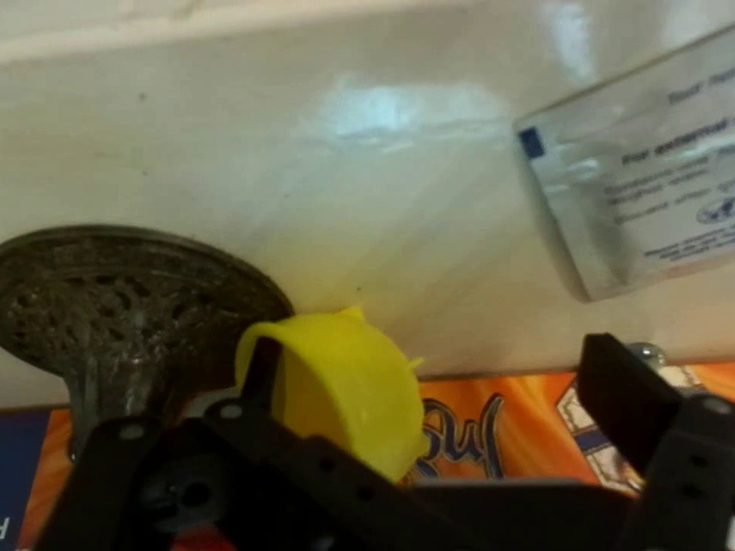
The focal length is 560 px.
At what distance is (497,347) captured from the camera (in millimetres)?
189

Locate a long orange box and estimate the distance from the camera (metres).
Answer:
[525, 409], 0.196 metres

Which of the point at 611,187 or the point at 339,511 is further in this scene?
the point at 611,187

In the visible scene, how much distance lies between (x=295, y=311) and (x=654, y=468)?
0.325ft

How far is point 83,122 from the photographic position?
10.4 cm

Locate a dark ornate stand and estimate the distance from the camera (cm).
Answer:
[105,282], 13.7 cm

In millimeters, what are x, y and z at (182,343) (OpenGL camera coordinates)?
(-51, -19, -152)

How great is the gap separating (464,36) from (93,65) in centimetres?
6.3

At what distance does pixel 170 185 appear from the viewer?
0.119m

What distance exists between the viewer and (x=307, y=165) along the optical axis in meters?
0.117

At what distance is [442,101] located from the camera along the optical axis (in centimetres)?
10.5

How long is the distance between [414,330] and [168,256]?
7.9 centimetres

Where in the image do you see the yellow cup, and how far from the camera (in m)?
[368,390], 0.139 m

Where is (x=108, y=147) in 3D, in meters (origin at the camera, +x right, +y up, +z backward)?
(-0.052, 0.026, -0.109)

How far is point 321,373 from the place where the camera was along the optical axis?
136 mm

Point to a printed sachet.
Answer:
(687, 184)

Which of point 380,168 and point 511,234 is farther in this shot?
point 511,234

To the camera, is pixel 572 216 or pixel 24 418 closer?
pixel 572 216

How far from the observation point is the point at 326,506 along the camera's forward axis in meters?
0.082

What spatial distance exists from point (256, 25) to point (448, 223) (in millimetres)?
64

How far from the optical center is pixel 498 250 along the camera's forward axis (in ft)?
0.474
